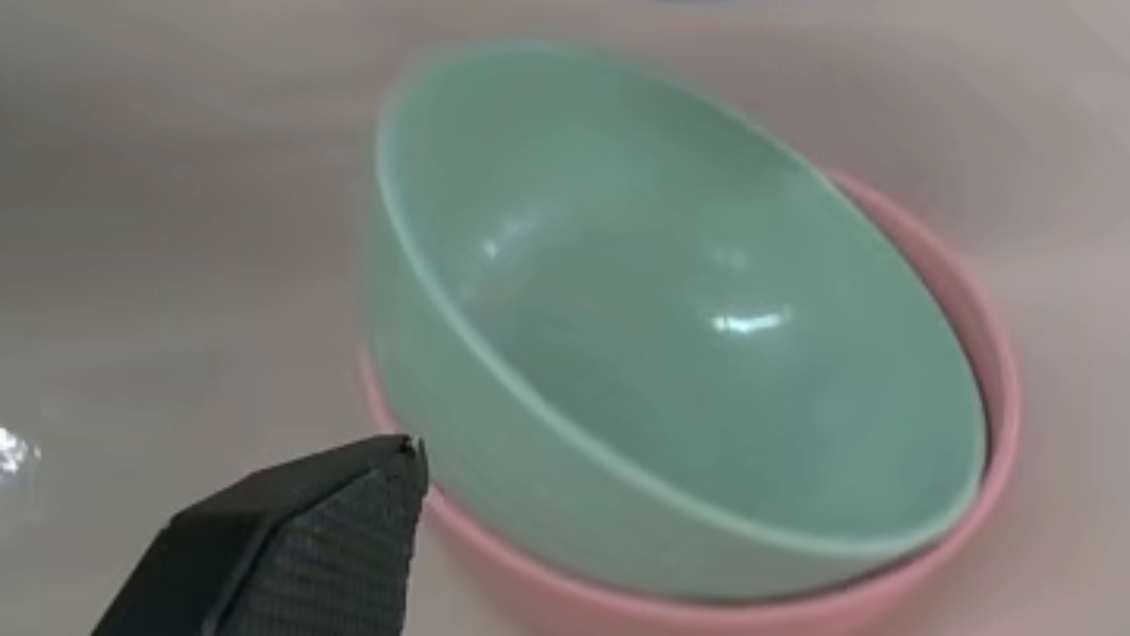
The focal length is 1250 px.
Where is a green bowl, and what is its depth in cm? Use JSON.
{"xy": [665, 360], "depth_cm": 28.7}
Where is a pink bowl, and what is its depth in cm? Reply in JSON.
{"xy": [609, 624], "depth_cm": 22.3}
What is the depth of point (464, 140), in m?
0.25
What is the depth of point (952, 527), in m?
0.22
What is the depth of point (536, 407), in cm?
18.3
